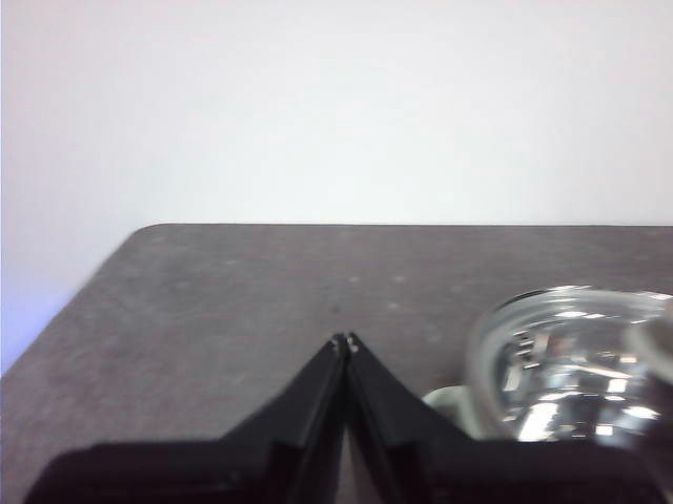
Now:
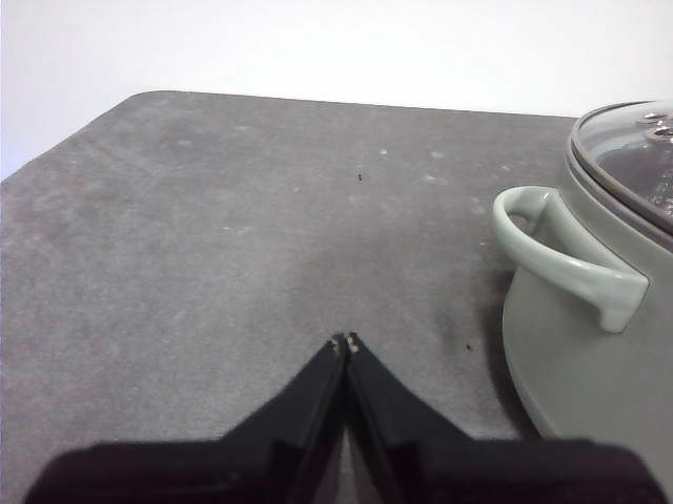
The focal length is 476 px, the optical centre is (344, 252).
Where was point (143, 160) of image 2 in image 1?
[148, 308]
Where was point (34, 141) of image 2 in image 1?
[44, 273]
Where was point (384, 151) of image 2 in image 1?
[353, 278]
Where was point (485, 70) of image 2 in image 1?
[436, 192]
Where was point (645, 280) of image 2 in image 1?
hidden
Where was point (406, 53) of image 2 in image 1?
[368, 182]
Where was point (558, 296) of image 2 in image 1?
hidden
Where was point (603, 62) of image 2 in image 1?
[535, 179]
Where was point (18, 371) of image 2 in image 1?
out of view
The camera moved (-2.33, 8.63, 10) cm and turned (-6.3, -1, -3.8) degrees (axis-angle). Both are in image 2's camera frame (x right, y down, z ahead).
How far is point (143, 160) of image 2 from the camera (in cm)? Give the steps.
In image 1: (148, 308)
Lens distortion: small
With the camera's turn undone = (148, 308) rotated by (6.3, 1, 3.8) degrees = (157, 243)
Disparity in y = 243 - 160 = 83 px
Pixels from centre = 243 - 252 = -9 px
Depth = (focal length × move down - pixels from centre × move ahead) / disparity = (476 × 8.63 - (-9) × 10) / 83 = (4107.88 - (-90)) / 83 = 4197.88 / 83 = 50.6 cm
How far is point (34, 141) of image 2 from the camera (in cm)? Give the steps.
In image 1: (44, 273)
Lens distortion: small
With the camera's turn undone = (44, 273) rotated by (6.3, 1, 3.8) degrees = (55, 201)
Disparity in y = 201 - 141 = 60 px
Pixels from centre = 201 - 252 = -51 px
Depth = (focal length × move down - pixels from centre × move ahead) / disparity = (476 × 8.63 - (-51) × 10) / 60 = (4107.88 - (-510)) / 60 = 4617.88 / 60 = 77.0 cm
